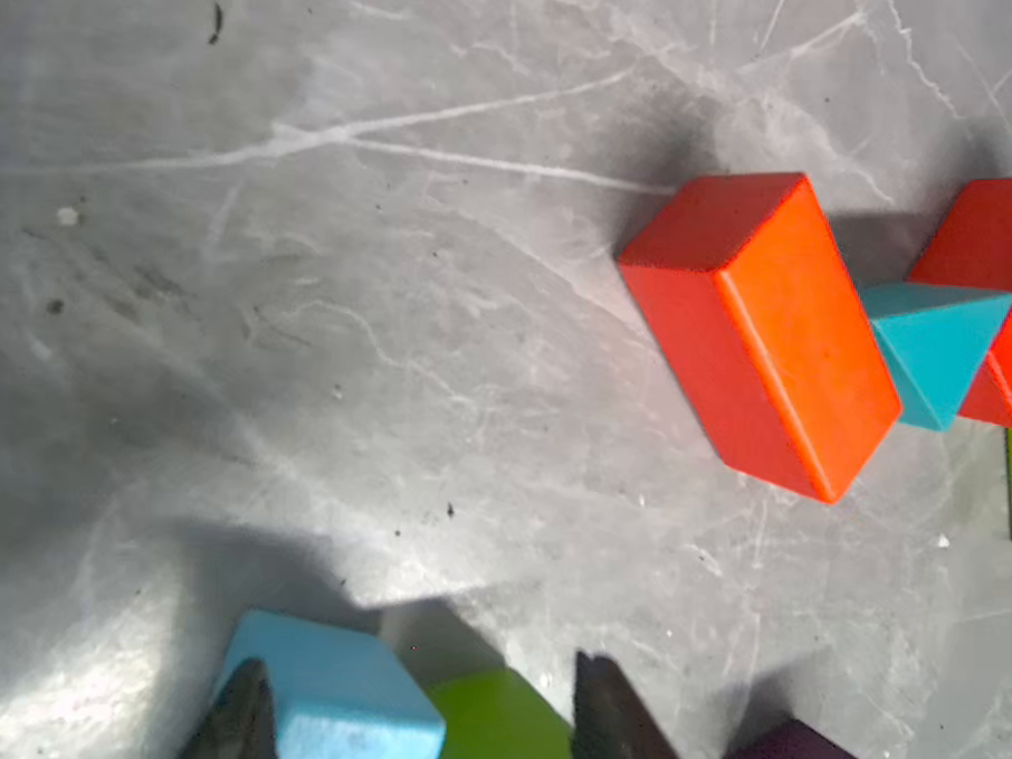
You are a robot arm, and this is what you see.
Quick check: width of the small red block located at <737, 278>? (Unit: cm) Probably around 4.0 centimeters.
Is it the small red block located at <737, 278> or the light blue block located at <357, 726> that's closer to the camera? The light blue block is closer.
